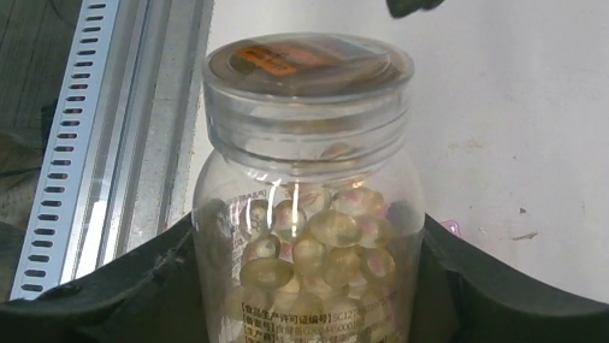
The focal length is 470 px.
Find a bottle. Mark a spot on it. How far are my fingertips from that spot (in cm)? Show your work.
Where the fingertips would meet: at (310, 207), depth ≈ 14.9 cm
Bottle: at (308, 207), depth ≈ 8.1 cm
Ahead = object depth − fingertip depth = 8.1 − 14.9 = -6.8 cm
Right of the fingertips ≈ 0.0 cm
Down from the fingertips ≈ -0.8 cm
Distance = √(ahead² + right² + down²) = √((-6.8)² + 0.0² + (-0.8)²) = 6.8 cm
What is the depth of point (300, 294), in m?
0.086
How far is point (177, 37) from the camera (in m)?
0.387
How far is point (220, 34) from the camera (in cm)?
37.6
